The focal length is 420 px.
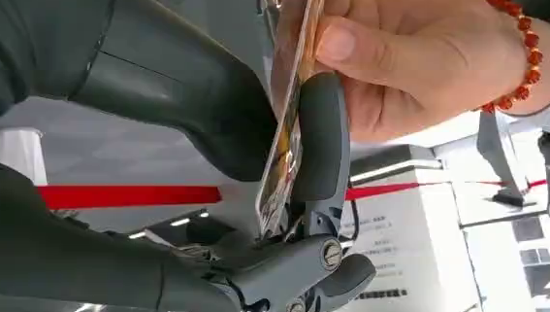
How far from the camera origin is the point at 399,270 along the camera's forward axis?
5089 millimetres

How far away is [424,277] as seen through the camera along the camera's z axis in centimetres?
488.4

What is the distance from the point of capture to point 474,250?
210.20 inches

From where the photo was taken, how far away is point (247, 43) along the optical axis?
4.055 feet

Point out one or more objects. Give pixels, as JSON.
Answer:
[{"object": "card", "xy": [293, 114]}]

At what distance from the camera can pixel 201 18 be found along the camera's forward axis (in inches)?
47.38

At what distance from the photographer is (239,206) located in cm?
108.8

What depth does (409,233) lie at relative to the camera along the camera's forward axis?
198.49 inches

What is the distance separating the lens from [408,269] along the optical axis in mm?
5011
